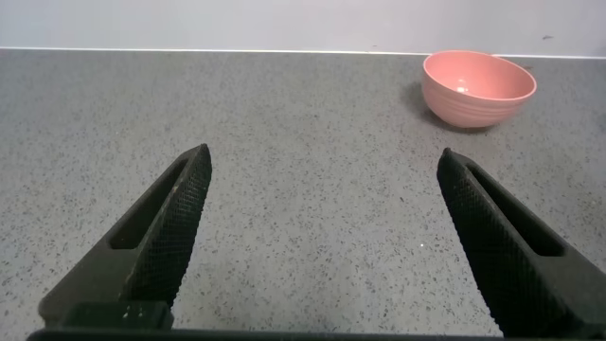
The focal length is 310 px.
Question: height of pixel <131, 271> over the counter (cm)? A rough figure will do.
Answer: 20

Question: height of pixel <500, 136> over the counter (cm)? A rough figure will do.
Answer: 0

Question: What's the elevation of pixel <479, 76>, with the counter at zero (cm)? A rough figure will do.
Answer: 4

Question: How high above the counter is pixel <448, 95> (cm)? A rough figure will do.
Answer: 6

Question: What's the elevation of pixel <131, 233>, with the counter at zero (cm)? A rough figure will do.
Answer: 20

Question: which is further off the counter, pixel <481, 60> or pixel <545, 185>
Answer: pixel <481, 60>

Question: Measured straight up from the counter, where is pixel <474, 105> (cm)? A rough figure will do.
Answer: 5

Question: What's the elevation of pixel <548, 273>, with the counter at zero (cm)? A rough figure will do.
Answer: 20

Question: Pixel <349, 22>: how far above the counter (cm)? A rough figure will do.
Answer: 5

